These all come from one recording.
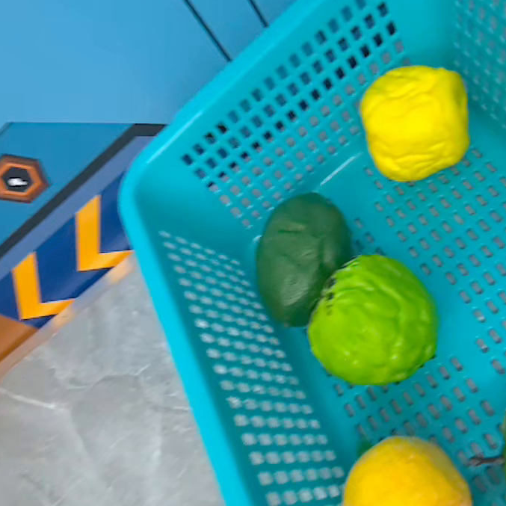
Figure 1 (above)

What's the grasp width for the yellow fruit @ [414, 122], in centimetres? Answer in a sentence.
Width-wise, the yellow fruit @ [414, 122] comes in at 6.3 cm.
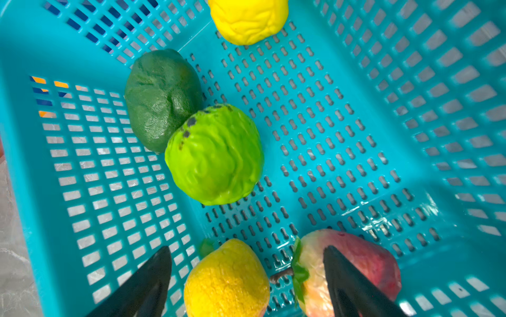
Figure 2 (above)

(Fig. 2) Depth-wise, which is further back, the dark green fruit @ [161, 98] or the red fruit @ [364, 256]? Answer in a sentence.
Of the two, the dark green fruit @ [161, 98] and the red fruit @ [364, 256], the farther is the dark green fruit.
